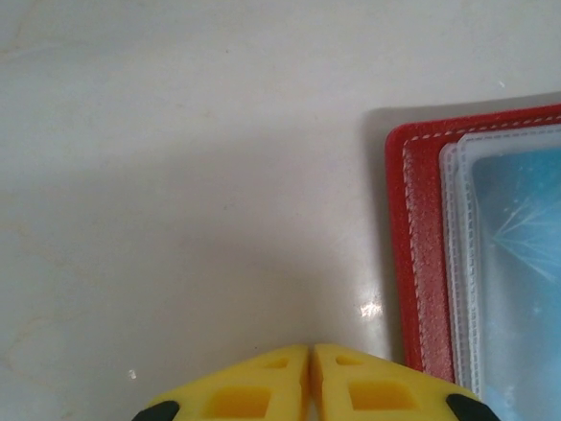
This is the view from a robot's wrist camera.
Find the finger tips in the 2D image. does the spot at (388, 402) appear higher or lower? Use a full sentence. In the 2D image, the spot at (388, 402) appears lower than the finger tips.
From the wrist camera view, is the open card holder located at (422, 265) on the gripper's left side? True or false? false
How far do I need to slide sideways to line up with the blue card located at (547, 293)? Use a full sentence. The lateral shift required before the jaws line up with the blue card located at (547, 293) is 6cm to the right.
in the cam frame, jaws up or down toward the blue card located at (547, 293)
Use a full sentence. Going by the hand-eye camera, the hand must shift toward the blue card located at (547, 293) up.
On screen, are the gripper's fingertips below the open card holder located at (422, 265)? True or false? True.
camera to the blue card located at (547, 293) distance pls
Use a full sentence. Relative to the camera, the blue card located at (547, 293) sits at a depth of 9cm.
